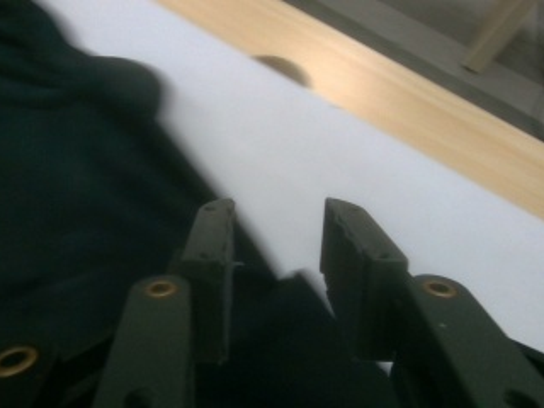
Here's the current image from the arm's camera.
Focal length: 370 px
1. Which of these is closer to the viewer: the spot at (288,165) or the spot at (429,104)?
spot at (288,165)
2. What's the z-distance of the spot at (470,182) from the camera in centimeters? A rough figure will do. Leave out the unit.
23
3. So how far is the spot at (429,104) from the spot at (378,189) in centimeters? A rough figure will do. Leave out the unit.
11
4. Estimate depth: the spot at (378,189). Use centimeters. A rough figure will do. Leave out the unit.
22
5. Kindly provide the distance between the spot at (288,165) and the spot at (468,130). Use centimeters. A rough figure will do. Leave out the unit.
15
